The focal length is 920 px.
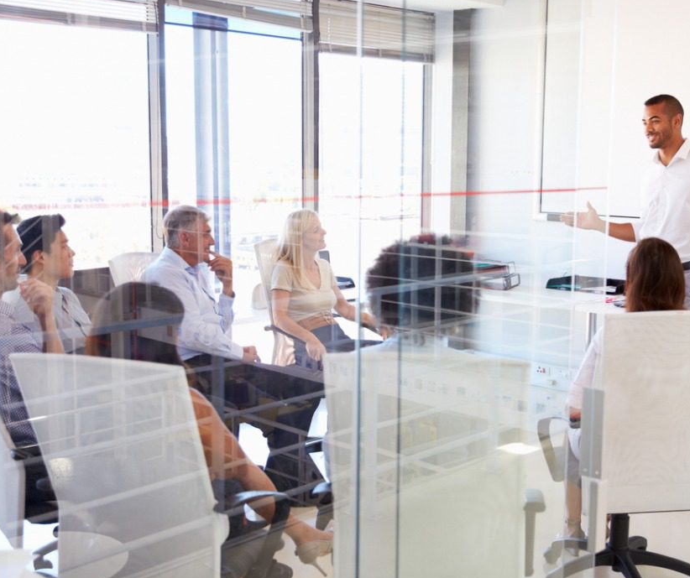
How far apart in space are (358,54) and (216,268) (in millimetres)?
403

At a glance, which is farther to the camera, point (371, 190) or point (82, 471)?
point (82, 471)

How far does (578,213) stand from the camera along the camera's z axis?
1.47m

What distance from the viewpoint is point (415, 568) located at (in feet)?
4.42

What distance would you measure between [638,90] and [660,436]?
8.09ft

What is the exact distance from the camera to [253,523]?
57.0 inches

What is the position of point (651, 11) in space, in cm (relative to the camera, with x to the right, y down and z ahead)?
(143, -130, 428)

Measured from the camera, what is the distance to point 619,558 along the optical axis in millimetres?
2581

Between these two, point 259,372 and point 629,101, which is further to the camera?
point 629,101

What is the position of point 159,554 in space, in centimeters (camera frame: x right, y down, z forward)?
(-30, 43, 149)

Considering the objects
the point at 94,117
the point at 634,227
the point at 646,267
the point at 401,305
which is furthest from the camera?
the point at 634,227

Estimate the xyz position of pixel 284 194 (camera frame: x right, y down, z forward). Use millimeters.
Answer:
(-93, -145, 1402)

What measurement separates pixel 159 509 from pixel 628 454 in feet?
4.46

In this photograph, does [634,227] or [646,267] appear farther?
[634,227]

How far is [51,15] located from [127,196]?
0.31 m

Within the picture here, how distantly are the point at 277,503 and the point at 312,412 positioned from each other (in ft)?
0.52

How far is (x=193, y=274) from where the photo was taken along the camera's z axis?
4.83 feet

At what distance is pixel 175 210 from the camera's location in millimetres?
1480

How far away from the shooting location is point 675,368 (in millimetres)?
2338

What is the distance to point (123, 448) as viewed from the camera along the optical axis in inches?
59.0

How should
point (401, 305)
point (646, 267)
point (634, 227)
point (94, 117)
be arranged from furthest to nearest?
point (634, 227)
point (646, 267)
point (94, 117)
point (401, 305)

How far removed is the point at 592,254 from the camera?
1542mm

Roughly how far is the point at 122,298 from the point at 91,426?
23 cm
